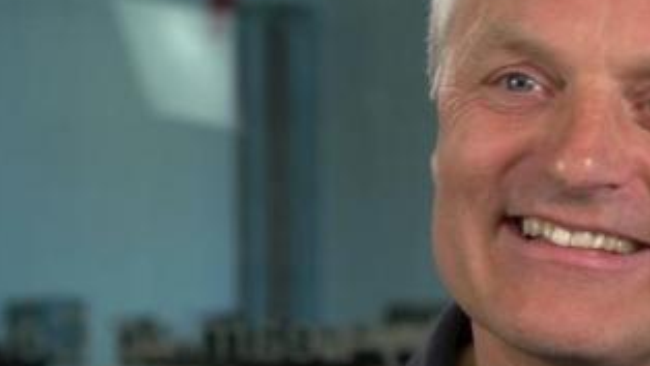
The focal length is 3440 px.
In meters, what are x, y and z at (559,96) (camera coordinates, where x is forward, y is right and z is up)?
(1.91, 0.13, 0.05)

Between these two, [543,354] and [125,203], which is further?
[125,203]

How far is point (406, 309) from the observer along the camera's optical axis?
7.16 m

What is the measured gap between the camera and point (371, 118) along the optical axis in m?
7.19

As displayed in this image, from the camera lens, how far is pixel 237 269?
7.41m

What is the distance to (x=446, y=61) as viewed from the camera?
200 centimetres

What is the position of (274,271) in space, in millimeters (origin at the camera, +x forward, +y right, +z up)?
(7336, -108, -189)

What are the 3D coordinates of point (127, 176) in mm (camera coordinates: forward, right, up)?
(7749, -444, 14)

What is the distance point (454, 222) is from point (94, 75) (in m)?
5.86

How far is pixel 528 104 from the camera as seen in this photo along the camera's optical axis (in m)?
1.92

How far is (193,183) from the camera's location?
752cm

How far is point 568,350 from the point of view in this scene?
74.6 inches

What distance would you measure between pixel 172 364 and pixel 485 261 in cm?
584

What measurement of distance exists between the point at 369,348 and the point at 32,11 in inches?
47.0

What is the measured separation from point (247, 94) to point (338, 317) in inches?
20.6

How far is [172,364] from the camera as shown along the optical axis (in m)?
7.73

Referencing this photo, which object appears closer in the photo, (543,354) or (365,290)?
(543,354)

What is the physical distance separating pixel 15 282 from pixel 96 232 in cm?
25

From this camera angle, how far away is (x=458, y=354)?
2.11 meters

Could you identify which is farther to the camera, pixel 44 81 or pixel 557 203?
pixel 44 81

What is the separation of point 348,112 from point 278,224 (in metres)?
0.30
